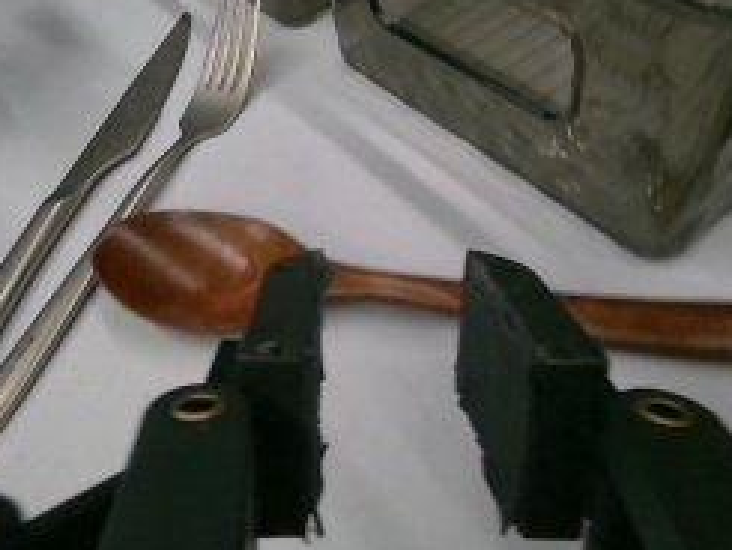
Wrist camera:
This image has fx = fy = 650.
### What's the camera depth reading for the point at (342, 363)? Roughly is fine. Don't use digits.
Eighteen centimetres.

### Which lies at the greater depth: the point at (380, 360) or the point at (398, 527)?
The point at (380, 360).

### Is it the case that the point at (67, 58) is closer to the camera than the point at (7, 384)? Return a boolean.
False

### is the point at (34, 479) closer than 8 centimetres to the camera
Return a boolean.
False

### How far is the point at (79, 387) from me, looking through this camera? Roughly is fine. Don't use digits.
Eighteen centimetres.

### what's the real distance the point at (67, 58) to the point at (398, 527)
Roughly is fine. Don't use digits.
Twenty-six centimetres.

